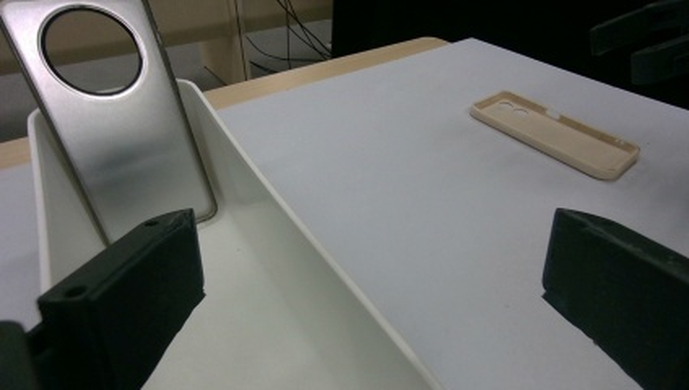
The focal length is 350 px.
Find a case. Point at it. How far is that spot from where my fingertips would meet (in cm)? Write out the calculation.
Where the fingertips would meet: pixel (374, 218), depth ≈ 11.4 cm
Case: pixel (556, 132), depth ≈ 40.2 cm
Forward = object depth − fingertip depth = 40.2 − 11.4 = 28.8 cm
Right of the fingertips ≈ 23.4 cm
Down from the fingertips ≈ -8.0 cm
Distance = √(forward² + right² + down²) = √(28.8² + 23.4² + (-8.0)²) = 38.0 cm
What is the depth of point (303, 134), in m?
0.384
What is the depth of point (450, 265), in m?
0.260
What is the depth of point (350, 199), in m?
0.310
